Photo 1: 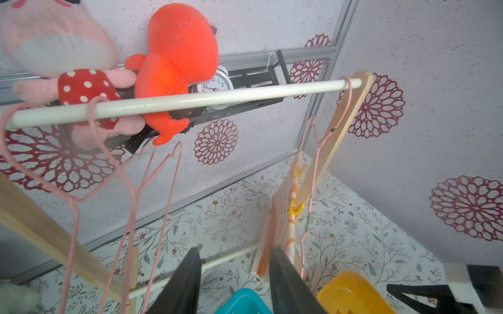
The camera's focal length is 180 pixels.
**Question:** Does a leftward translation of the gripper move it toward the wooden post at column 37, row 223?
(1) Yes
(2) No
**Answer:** 1

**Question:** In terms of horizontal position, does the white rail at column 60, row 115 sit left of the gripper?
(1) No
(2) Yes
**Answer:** 2

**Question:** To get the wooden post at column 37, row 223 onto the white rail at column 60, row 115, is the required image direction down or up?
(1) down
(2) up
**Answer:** 2

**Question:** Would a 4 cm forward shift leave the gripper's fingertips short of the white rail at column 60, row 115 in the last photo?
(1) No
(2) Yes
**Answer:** 2

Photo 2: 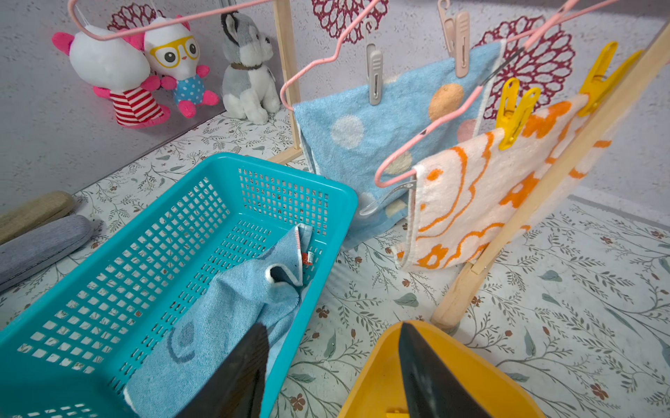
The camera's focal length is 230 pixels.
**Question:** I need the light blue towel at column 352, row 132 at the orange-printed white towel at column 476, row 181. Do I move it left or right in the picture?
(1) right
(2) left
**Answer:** 1

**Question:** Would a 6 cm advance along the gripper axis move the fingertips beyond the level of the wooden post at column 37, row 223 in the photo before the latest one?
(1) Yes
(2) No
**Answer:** 2

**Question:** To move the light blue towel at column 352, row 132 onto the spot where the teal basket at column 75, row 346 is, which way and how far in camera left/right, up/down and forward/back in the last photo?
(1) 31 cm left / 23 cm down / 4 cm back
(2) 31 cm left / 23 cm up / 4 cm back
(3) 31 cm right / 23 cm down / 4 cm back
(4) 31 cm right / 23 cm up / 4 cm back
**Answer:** 1

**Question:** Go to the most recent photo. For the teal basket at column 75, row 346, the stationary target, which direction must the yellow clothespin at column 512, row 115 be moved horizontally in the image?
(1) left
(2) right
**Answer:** 1

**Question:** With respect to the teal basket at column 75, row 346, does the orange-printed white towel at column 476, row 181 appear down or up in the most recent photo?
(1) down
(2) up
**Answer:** 2

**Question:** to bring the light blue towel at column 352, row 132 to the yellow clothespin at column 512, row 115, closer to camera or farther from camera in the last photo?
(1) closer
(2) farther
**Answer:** 1

